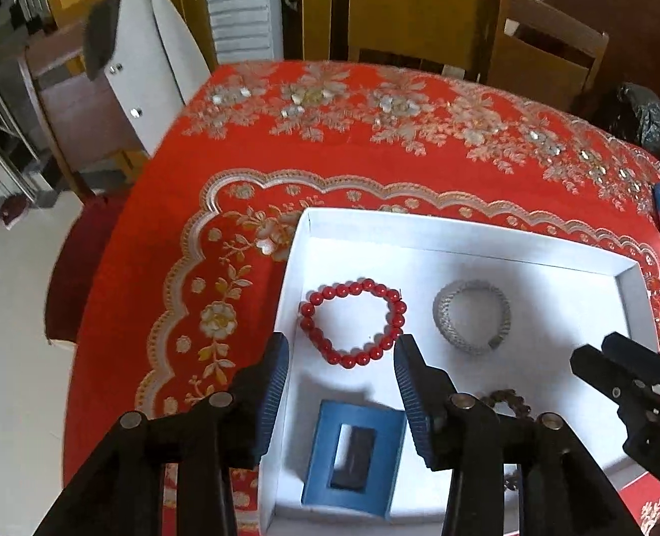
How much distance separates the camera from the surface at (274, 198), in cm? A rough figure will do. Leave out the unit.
25
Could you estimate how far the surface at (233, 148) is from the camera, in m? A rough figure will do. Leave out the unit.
0.28
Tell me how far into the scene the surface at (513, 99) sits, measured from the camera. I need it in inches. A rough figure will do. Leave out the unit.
14
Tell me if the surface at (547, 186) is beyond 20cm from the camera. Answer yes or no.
Yes
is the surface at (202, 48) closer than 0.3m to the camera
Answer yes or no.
No
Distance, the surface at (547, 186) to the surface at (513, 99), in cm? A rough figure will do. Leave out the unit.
20
